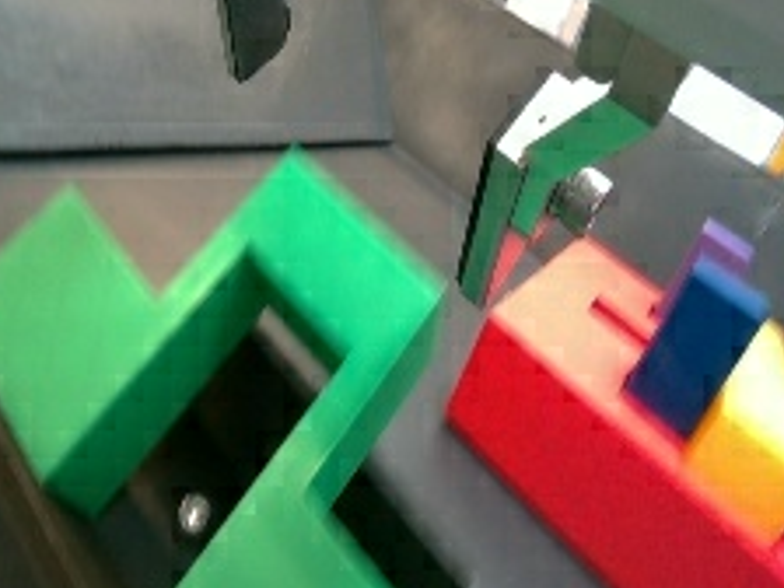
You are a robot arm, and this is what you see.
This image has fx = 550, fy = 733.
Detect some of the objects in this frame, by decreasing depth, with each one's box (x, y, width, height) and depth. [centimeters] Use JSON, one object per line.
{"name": "purple block", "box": [654, 217, 102, 101], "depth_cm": 34.8}
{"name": "blue block", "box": [626, 256, 144, 182], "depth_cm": 24.0}

